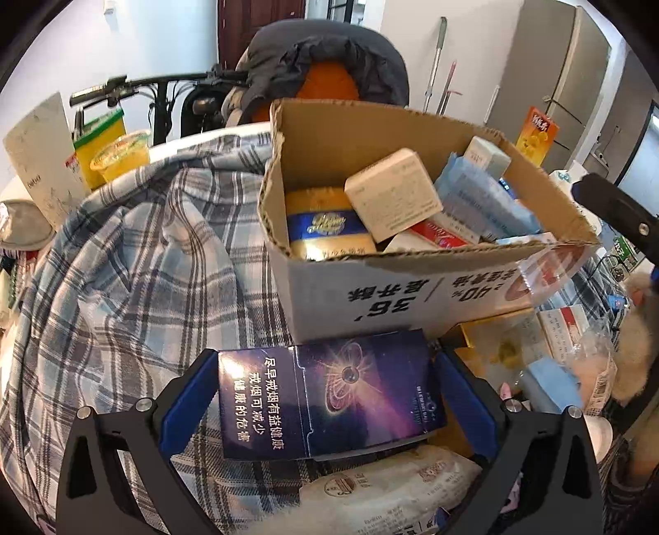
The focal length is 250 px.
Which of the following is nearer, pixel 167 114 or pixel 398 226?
pixel 398 226

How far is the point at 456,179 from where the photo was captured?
154 mm

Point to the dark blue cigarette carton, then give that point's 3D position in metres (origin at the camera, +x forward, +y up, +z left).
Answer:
(330, 391), at (0.097, -0.047, 0.000)

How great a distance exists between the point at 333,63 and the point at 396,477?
70.3 centimetres

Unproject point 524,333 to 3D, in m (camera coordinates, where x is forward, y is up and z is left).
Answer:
(0.138, -0.040, -0.139)

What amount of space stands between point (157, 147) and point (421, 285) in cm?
40.8

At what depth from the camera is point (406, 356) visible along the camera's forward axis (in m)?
0.106

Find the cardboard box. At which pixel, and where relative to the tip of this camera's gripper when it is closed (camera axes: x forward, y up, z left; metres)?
(396,296), offset (-0.040, 0.028, -0.025)

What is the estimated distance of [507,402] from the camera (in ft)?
0.204

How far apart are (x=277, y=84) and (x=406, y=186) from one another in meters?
0.480

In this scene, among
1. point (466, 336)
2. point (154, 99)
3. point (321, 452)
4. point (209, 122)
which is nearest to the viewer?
point (321, 452)

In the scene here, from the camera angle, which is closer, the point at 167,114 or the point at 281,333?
the point at 281,333

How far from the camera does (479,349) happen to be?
0.126 meters

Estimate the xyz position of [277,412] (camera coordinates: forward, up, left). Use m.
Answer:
(0.091, -0.055, 0.021)

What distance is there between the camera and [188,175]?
0.193 metres

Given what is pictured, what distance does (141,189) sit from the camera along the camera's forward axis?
0.572 ft

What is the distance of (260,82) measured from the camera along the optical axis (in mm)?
416

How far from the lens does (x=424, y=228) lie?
0.166 metres

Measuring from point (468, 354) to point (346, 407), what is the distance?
0.257ft
